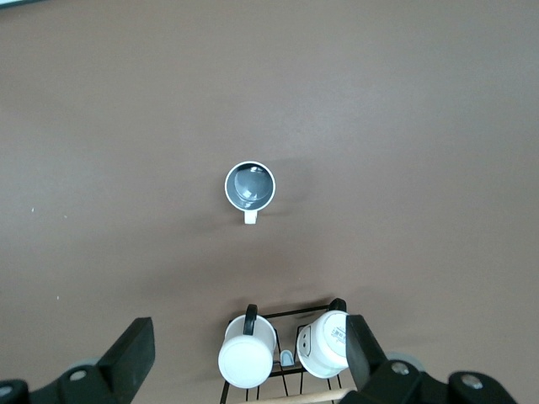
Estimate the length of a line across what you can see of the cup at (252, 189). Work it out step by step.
Physical size ~ 9.2 cm
Edges: (231, 204), (272, 175)
Size in pixels = sqrt((272 - 231)**2 + (204 - 175)**2) = 50 px
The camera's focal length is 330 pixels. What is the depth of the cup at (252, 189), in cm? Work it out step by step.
Depth = focal length * physical size / size in pixels = 330 * 9.2 / 50 = 60.7 cm
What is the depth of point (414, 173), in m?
0.609
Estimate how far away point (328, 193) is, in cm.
61.8
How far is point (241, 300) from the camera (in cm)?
65.2
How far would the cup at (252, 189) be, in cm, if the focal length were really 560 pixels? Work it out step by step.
Depth = focal length * physical size / size in pixels = 560 * 9.2 / 50 = 103.0 cm
